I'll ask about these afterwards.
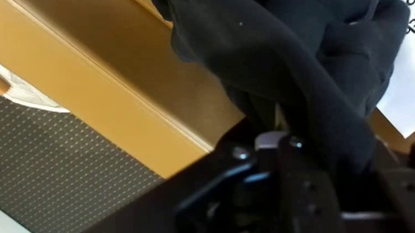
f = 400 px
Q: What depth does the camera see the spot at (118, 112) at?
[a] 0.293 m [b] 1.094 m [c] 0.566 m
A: c
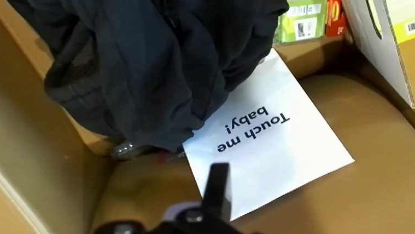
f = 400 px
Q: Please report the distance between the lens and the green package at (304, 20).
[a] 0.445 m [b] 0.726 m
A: b
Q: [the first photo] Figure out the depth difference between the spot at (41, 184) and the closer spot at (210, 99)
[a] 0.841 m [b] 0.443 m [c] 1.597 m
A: a
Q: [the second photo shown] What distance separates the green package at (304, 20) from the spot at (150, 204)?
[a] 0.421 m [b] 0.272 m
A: a
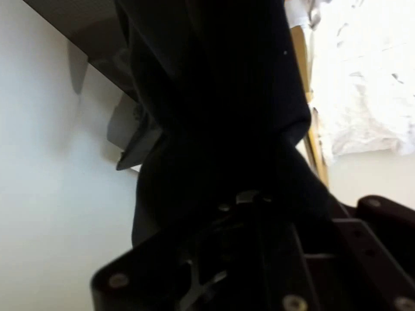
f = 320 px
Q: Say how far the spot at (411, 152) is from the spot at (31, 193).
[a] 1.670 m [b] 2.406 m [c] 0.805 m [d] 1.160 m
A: b
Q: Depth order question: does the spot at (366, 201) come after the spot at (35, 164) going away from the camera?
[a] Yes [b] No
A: b
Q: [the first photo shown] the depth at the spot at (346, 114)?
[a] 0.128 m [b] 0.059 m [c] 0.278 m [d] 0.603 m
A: a
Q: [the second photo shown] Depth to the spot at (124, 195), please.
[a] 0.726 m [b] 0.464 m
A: a
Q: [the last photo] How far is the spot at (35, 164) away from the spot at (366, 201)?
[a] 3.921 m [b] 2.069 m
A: b
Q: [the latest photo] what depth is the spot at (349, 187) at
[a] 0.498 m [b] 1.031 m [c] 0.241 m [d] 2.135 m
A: d
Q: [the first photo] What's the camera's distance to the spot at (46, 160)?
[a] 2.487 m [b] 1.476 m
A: b
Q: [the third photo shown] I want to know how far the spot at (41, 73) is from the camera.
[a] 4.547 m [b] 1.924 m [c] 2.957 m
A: b
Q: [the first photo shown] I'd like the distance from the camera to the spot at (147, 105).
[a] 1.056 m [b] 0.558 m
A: b
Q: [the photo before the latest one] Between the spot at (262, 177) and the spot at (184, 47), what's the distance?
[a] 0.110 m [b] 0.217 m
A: b
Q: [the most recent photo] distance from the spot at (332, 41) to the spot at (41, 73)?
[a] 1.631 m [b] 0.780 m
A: a
